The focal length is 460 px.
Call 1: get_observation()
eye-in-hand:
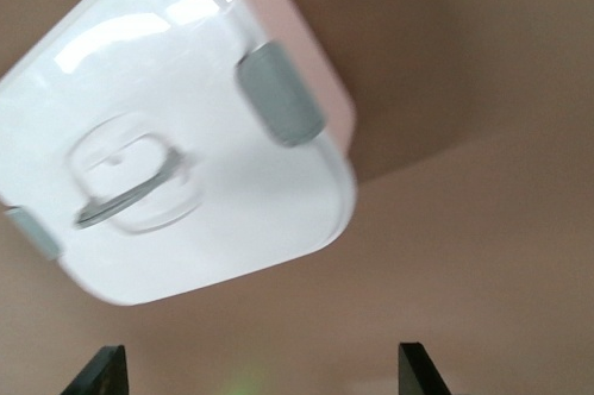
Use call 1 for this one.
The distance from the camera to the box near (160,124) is 13 in.
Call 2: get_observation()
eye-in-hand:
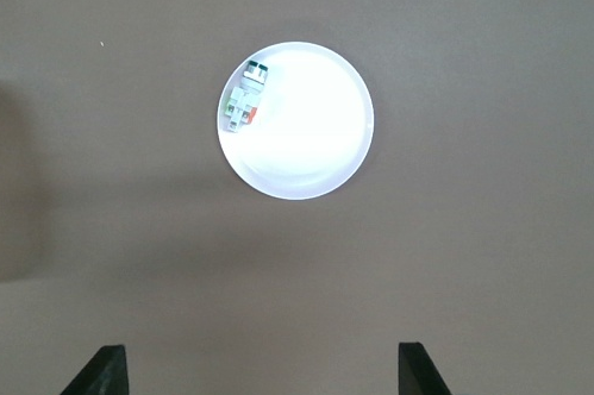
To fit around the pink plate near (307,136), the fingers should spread 7 in.
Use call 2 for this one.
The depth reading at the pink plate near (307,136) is 22 in.
